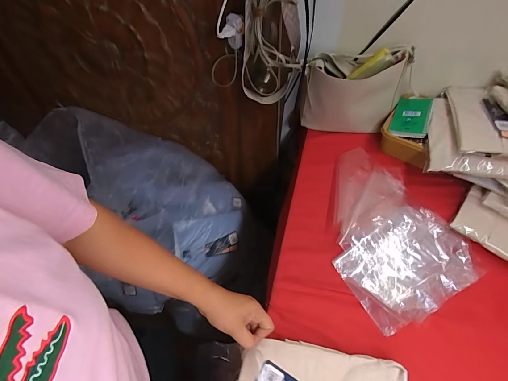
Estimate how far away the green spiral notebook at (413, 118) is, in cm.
71.5
